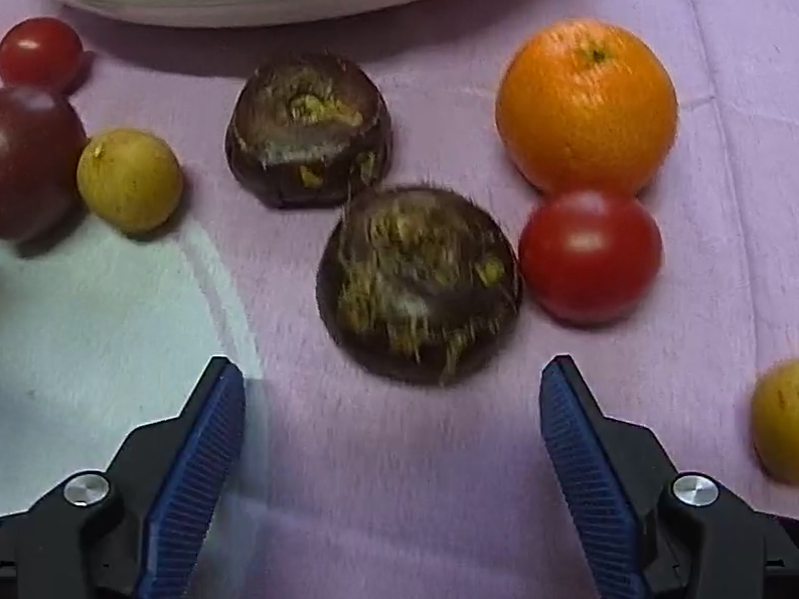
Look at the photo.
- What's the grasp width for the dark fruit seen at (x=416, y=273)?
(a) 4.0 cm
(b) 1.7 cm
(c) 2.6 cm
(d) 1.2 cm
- a
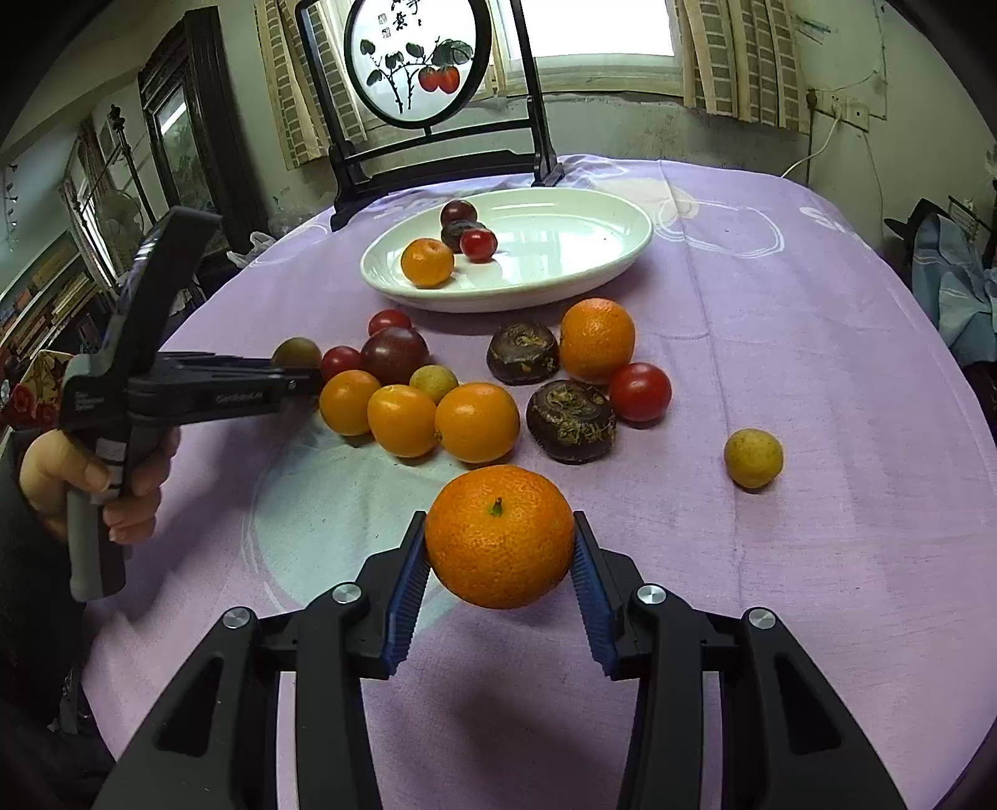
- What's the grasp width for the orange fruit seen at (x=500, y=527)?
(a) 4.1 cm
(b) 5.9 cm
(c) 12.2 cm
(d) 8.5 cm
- a
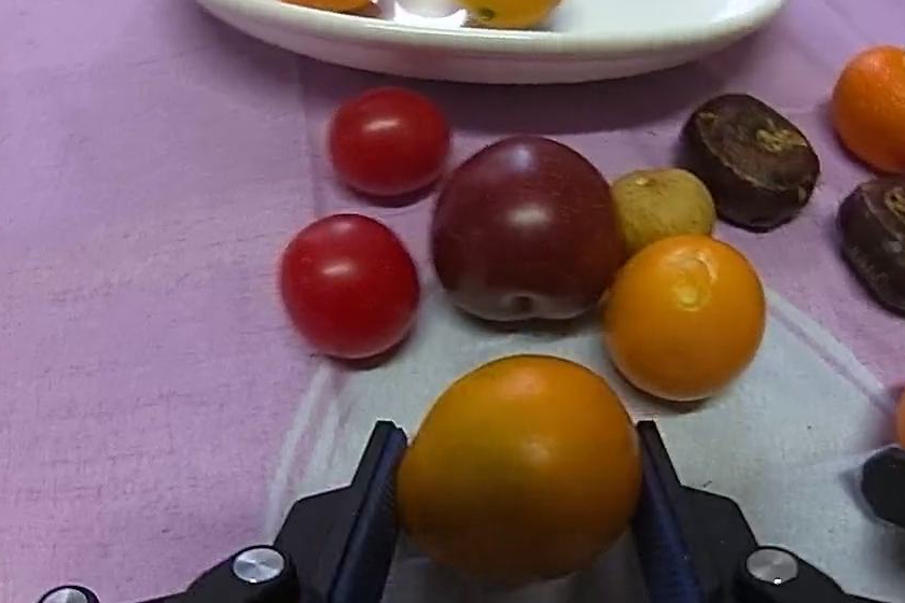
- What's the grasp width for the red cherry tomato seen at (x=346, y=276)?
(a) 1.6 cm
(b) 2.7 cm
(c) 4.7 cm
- b
